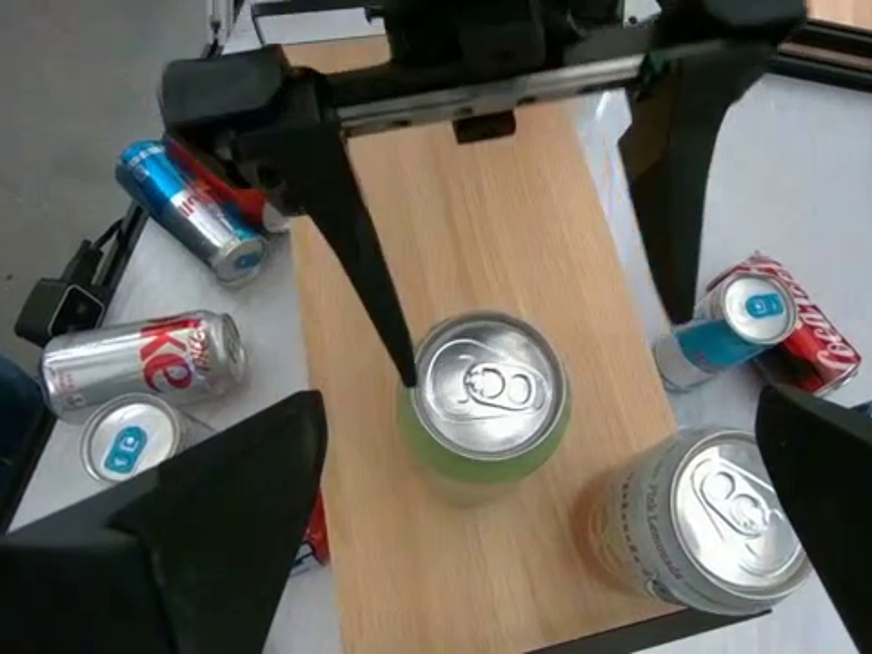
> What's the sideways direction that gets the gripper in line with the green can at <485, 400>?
left
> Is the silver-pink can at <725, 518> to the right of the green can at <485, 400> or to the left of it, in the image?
right
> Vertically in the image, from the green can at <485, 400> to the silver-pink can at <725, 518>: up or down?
down
